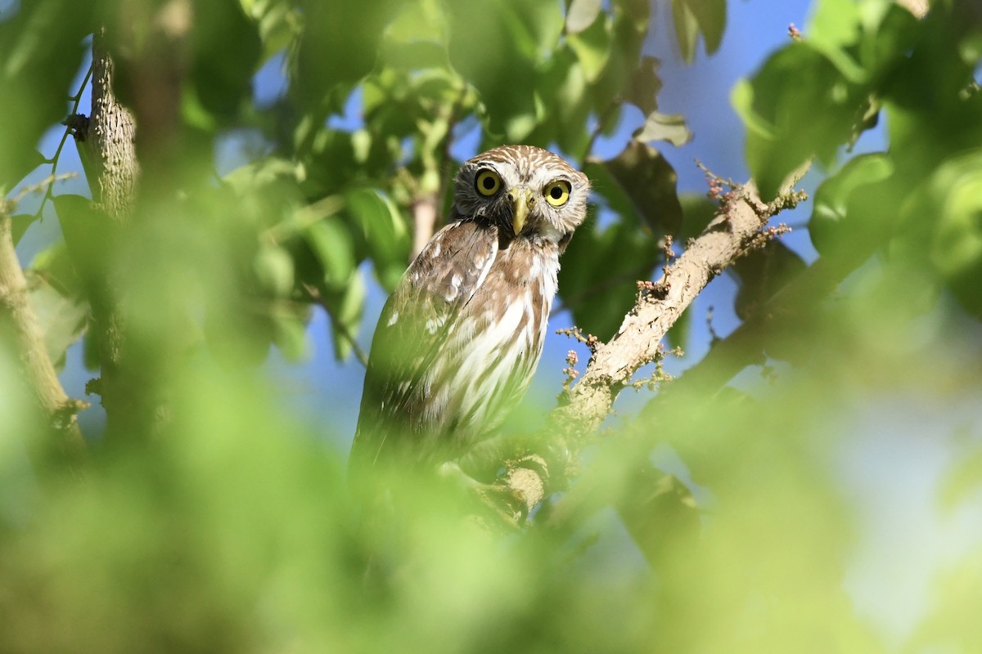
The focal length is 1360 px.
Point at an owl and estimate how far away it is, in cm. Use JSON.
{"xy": [470, 310], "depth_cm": 58.0}
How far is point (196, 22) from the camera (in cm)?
27.8
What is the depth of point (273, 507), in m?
0.241
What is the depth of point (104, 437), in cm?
23.9
